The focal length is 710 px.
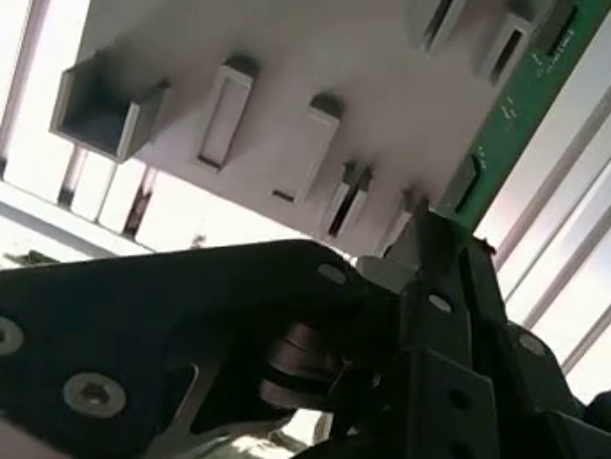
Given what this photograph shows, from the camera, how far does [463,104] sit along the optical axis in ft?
1.199

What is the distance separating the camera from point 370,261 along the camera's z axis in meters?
0.138

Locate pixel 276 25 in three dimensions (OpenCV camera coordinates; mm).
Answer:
(-13, -100, 364)

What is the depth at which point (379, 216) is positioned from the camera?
398 millimetres

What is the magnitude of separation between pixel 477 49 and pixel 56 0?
21.3 cm

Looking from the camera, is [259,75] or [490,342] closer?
[490,342]

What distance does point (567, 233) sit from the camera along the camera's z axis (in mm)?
393

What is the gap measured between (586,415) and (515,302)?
0.314 metres

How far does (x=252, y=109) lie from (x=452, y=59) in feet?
0.350

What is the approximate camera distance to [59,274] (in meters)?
0.091

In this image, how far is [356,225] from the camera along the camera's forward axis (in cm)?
40.3

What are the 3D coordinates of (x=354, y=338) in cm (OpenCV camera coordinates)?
(0.8, 1.8, 11.4)

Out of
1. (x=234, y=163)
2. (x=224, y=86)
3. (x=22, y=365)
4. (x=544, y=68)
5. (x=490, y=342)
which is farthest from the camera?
(x=234, y=163)

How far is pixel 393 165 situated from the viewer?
1.263 ft

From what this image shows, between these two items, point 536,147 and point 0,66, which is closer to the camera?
point 536,147

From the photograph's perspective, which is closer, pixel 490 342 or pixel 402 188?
pixel 490 342

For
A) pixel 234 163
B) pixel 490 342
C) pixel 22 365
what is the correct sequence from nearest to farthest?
pixel 22 365 < pixel 490 342 < pixel 234 163

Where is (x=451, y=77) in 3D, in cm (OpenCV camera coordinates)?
(7.4, -7.7, 36.1)

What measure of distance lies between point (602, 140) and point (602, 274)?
82mm

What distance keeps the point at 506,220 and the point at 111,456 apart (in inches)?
13.88

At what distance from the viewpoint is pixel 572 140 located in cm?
37.0

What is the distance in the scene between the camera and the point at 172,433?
9.8 centimetres

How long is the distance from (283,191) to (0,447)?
1.065 feet
